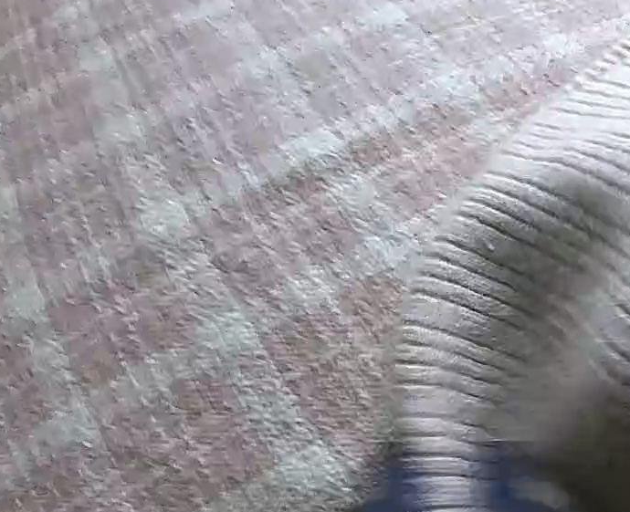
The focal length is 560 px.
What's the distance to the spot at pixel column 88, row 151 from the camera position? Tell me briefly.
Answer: Depth: 151 mm.
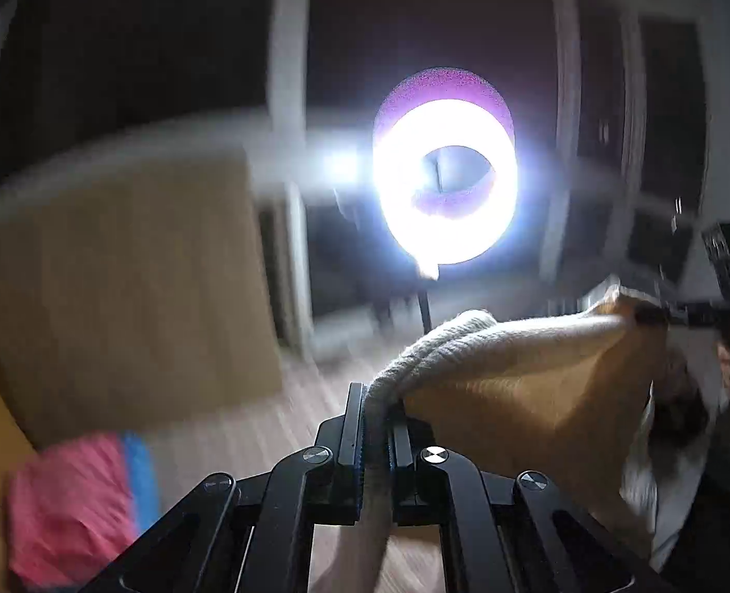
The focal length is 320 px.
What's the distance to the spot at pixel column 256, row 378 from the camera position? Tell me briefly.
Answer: Depth: 615 mm.
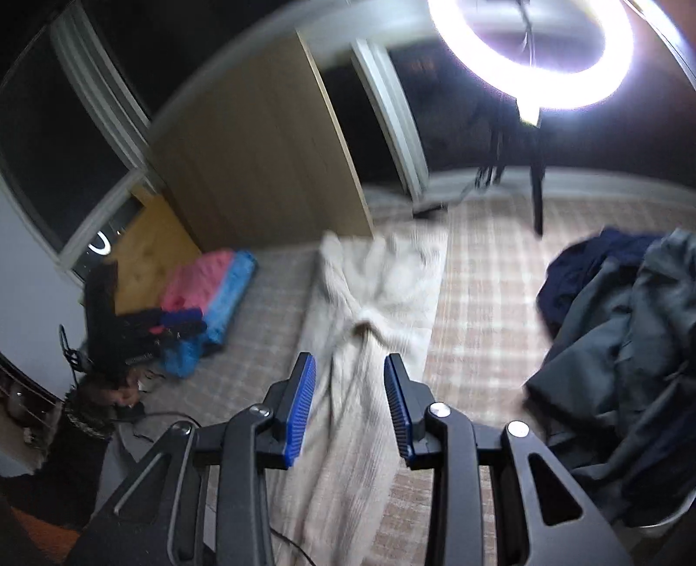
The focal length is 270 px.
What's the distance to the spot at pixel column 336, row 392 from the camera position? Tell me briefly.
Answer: Depth: 332 mm.
